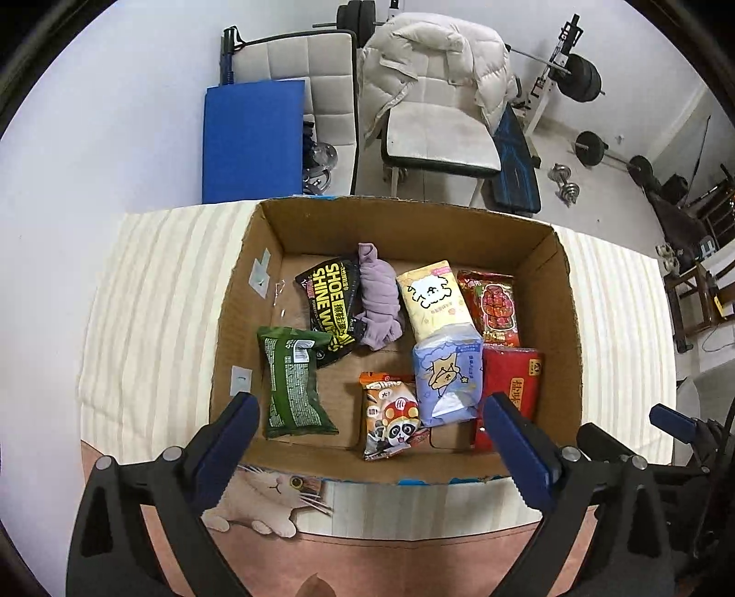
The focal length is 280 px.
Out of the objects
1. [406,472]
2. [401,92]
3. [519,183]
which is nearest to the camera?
[406,472]

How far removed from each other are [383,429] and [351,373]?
0.08 metres

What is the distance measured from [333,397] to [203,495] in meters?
0.24

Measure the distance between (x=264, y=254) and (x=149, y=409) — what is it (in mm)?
280

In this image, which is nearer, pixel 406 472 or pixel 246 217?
pixel 406 472

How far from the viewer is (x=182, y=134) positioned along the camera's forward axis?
0.48 metres

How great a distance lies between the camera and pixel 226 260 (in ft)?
1.17

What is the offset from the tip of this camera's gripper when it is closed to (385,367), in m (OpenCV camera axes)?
(0.017, 0.026, 0.179)

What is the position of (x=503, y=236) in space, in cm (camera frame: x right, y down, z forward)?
(15.0, -8.7, 28.3)

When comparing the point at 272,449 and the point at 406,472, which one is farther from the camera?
the point at 272,449

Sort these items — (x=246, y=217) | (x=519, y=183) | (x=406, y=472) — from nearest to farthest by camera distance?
(x=406, y=472) → (x=246, y=217) → (x=519, y=183)

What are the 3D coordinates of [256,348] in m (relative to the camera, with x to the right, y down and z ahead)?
(-0.124, 0.039, 0.287)

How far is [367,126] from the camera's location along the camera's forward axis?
98.9 centimetres

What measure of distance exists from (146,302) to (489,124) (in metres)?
1.25

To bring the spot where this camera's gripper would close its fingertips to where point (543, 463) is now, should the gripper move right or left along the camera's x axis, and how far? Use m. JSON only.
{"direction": "right", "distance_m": 0.053}

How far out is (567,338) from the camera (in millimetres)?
231

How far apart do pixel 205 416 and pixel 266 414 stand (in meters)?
0.10

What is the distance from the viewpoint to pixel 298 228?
0.30m

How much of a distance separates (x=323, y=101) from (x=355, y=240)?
26.57 inches

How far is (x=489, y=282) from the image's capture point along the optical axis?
0.31 meters

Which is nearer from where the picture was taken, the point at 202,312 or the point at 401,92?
the point at 202,312

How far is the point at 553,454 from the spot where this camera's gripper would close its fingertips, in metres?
0.09

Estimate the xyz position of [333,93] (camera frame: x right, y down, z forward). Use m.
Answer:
(-0.111, -0.656, 0.643)

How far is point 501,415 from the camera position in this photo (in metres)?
0.10

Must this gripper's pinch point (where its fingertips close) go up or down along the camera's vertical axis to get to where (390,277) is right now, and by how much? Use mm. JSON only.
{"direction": "up", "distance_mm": 74}

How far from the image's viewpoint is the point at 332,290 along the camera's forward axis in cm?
30.1

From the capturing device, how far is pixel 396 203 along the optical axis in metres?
0.26
